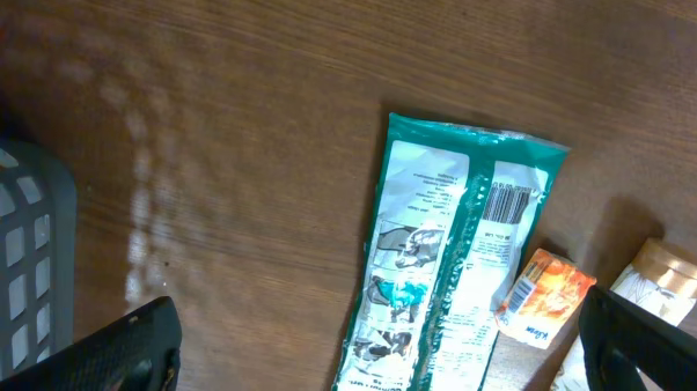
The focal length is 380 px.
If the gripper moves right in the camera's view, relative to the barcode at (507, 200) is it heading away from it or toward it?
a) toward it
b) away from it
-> a
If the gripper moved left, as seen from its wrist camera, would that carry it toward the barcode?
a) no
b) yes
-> a
